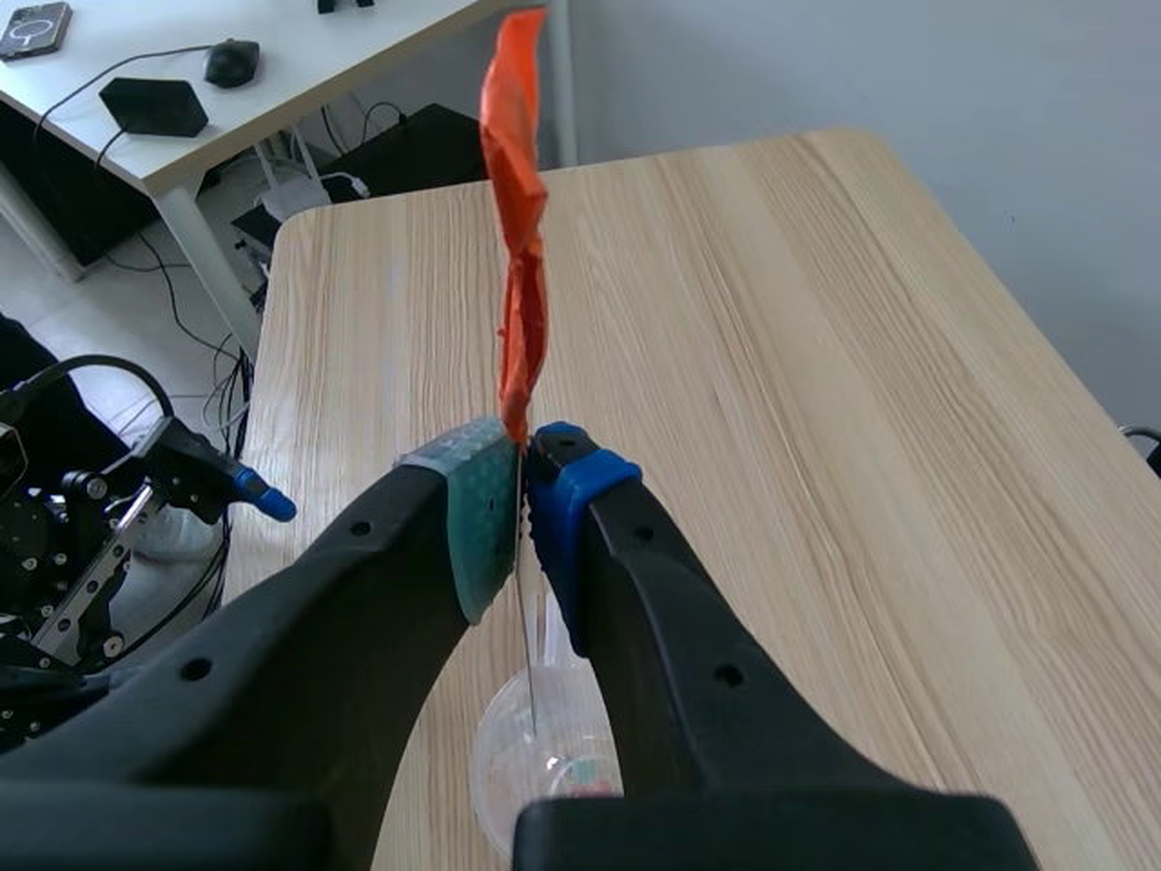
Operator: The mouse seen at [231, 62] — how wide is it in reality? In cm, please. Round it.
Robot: About 6 centimeters across.
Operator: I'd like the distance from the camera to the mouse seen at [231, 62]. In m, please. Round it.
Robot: Its depth is about 0.88 meters.
